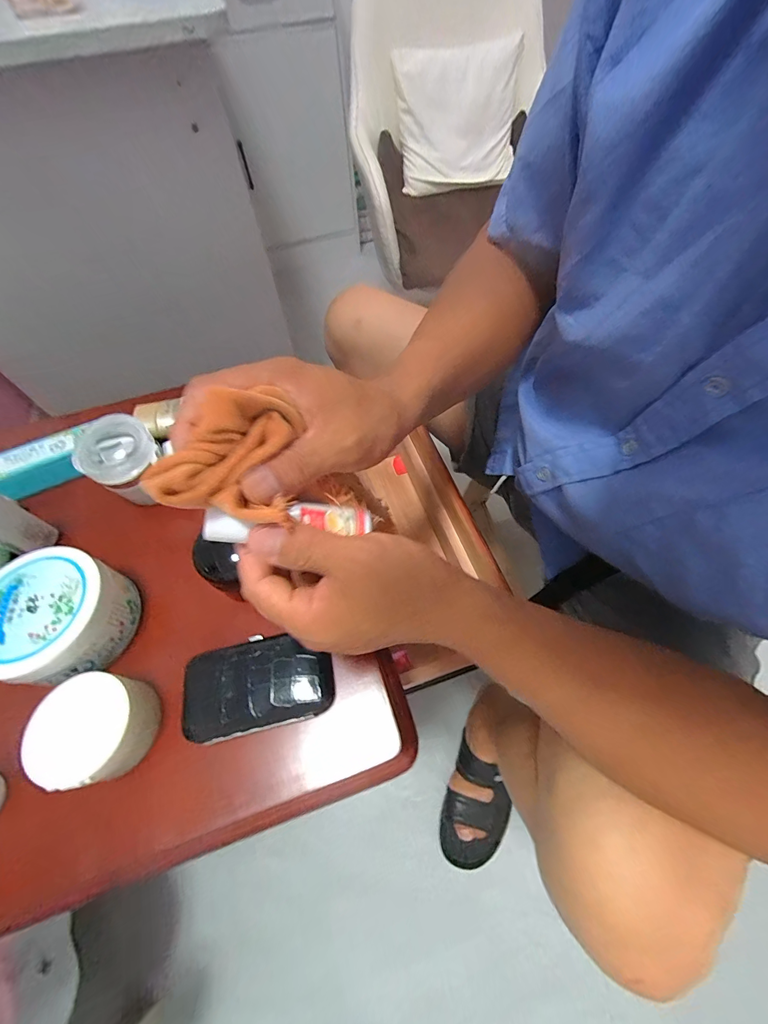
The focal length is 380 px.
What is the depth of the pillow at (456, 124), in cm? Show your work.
Endpoints: (457, 45), (456, 188)
Physical span ≈ 32.8 cm
Apparent span = √((457 − 456)² + (188 − 45)²) = 143 px
Distance from the camera = focal length × physical span / apparent span = 380 × 32.8 / 143 = 87.2 cm
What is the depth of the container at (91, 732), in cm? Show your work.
Endpoints: (23, 731), (159, 731)
Physical span ≈ 9.4 cm
Apparent span = 159 − 23 = 136 px
Distance from the camera = focal length × physical span / apparent span = 380 × 9.4 / 136 = 26.3 cm
